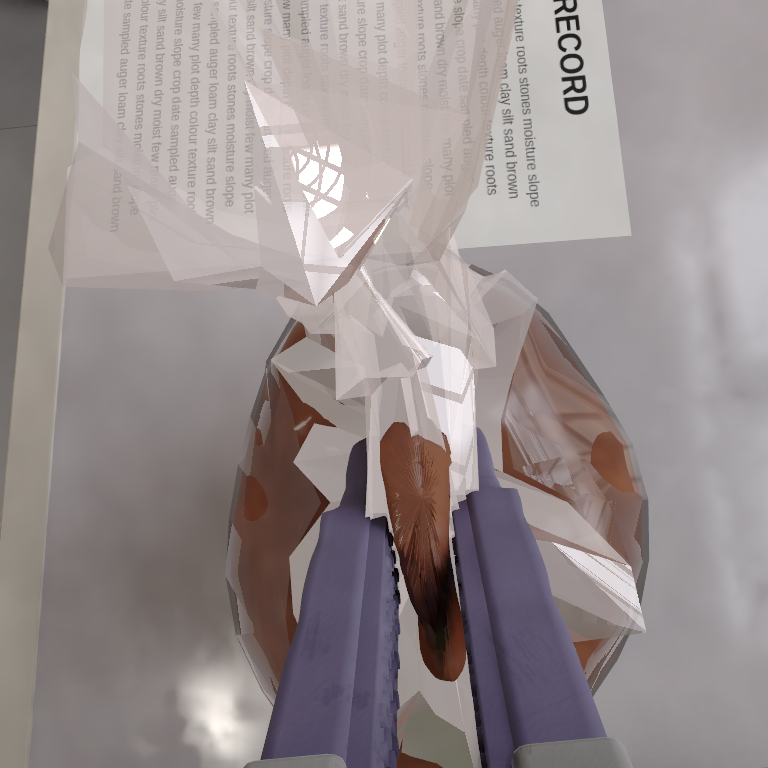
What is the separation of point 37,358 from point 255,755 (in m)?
0.217

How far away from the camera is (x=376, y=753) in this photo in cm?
7.5

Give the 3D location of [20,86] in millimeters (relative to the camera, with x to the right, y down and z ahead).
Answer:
(-825, -676, 1395)

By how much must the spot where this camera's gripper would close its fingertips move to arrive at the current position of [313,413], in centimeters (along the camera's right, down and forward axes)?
(-3.0, -1.2, 1.0)

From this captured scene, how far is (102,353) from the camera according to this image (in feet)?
1.022

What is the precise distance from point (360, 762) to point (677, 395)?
0.249 m

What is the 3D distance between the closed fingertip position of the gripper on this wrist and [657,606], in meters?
0.160

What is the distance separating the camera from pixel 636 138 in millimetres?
304

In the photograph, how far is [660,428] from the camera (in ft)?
0.902

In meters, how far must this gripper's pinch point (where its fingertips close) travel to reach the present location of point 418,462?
0.050

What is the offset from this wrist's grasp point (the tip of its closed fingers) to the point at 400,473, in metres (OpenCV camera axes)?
(-0.007, -0.003, -0.050)

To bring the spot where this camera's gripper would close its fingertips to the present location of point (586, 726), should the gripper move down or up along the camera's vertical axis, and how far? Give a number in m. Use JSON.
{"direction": "down", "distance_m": 0.019}

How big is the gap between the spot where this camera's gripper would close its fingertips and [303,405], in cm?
3.8

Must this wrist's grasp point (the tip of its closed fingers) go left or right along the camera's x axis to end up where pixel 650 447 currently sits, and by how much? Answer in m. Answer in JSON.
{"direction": "right", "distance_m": 0.109}

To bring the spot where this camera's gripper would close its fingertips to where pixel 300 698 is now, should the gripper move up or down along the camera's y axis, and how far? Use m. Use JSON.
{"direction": "down", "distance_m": 0.021}

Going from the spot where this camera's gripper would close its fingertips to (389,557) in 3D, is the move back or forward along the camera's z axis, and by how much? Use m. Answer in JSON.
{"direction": "back", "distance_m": 0.053}

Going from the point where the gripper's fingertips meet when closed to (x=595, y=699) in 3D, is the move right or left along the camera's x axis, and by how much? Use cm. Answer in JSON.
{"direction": "right", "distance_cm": 7.8}

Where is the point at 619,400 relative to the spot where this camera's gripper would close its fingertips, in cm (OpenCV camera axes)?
(9.7, -1.3, 11.3)

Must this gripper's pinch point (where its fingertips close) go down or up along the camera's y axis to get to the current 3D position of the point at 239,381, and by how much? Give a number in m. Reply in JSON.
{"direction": "up", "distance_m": 0.022}

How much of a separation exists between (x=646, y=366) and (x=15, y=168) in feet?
4.899
